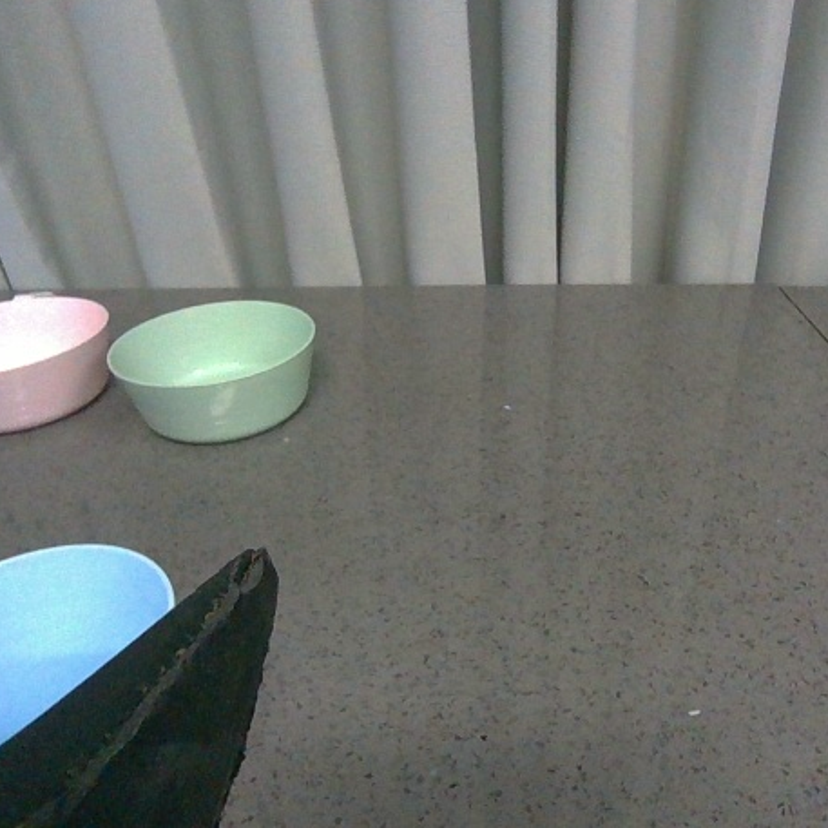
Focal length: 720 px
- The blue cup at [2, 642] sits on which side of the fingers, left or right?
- left
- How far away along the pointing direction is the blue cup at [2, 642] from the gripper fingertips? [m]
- approximately 0.077m
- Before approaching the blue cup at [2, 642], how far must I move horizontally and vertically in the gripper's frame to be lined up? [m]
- left: 0.157m and down: 0.104m
